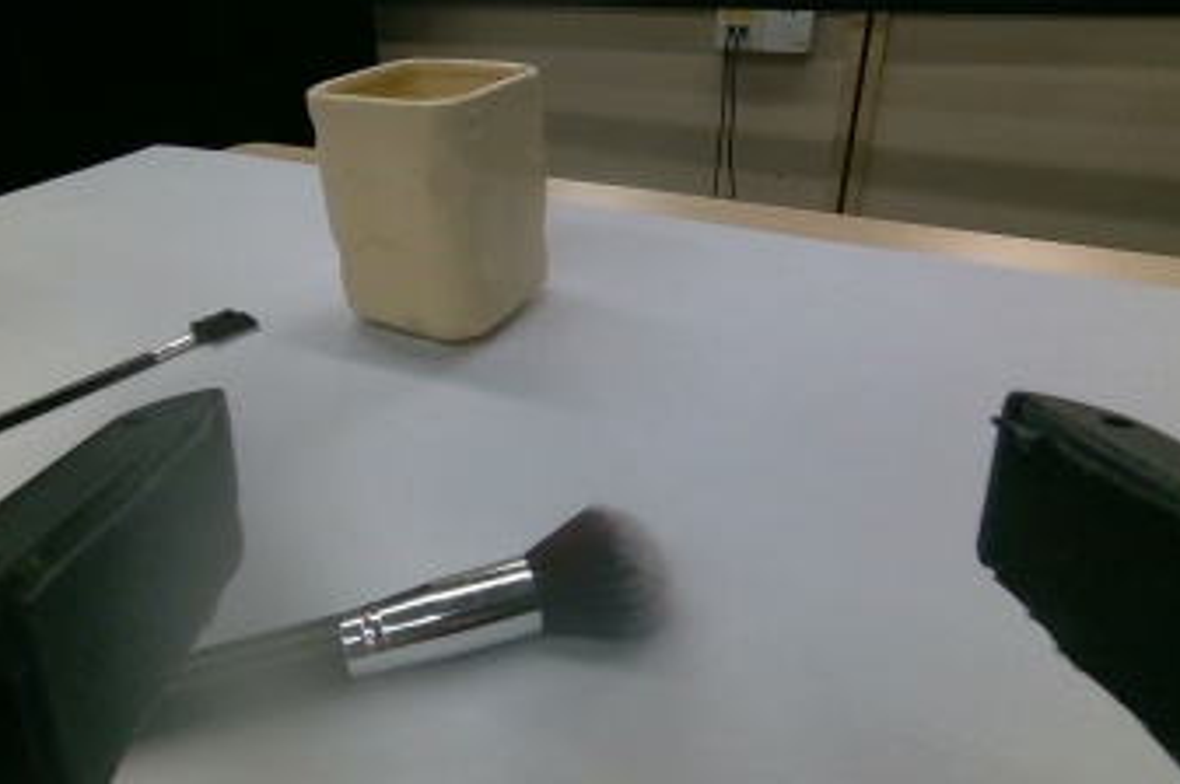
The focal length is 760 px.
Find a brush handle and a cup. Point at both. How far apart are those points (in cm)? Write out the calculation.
Brush handle: pixel (236, 677), depth ≈ 19.6 cm
Cup: pixel (428, 124), depth ≈ 28.8 cm
Offset across the image ≈ 17.6 cm
Depth offset = 28.8 - 19.6 = 9.2 cm
Straight-line distance = √(offset across the image² + depth offset²) = √(17.6² + 9.2²) = 19.9 cm
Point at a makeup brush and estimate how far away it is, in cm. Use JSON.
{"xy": [579, 589], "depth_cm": 20.1}
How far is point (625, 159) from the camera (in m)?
1.615
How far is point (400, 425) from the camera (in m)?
0.295
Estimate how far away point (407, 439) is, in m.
0.287
